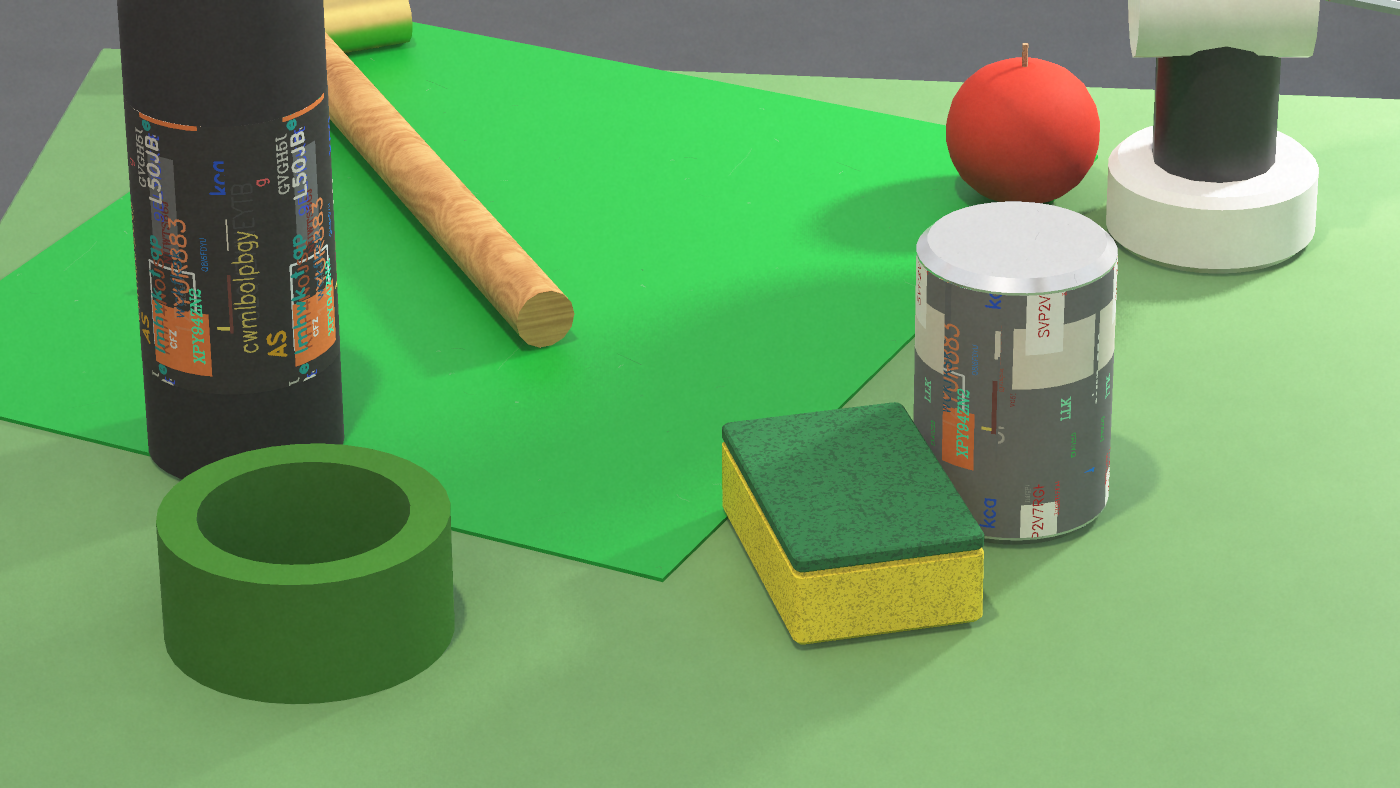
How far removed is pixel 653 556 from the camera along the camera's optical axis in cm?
168.4

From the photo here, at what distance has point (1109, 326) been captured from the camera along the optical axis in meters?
1.671

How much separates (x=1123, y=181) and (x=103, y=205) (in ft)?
1.441

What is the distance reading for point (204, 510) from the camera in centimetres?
163.0

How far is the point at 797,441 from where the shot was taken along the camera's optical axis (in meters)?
1.686

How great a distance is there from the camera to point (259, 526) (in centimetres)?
165.9

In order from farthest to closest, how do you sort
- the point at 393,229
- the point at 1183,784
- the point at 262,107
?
the point at 393,229 → the point at 262,107 → the point at 1183,784

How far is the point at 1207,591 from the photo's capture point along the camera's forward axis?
1.661 m

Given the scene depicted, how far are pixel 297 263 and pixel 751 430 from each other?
0.594 feet

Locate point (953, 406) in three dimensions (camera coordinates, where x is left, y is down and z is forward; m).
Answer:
(-0.093, 0.005, 1.672)

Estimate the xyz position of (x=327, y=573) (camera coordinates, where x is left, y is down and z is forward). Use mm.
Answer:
(129, 62, 1580)

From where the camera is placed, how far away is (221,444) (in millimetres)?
1725

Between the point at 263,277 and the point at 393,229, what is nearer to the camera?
the point at 263,277

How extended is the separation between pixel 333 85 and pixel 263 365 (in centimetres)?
33.1

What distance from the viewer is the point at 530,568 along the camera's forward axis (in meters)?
1.680

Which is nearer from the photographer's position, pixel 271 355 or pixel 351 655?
pixel 351 655

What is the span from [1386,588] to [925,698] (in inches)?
7.39
